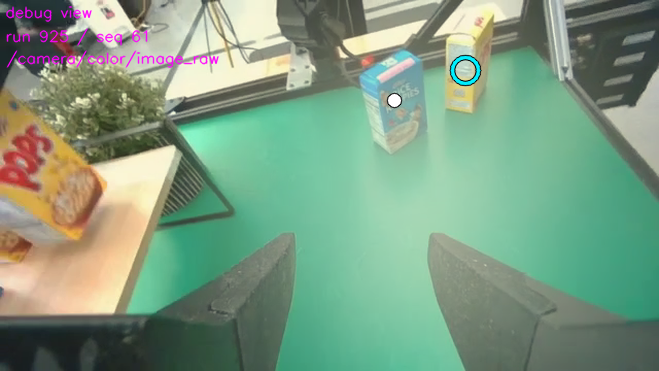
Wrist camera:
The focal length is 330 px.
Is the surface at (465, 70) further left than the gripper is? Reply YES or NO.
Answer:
NO
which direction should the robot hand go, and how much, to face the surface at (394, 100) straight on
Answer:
70 millimetres right, 15 millimetres up
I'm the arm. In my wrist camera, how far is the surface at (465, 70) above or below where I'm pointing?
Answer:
52 millimetres up
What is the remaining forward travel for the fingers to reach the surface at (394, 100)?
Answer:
352 millimetres
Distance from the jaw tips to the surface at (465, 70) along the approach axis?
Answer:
386 millimetres
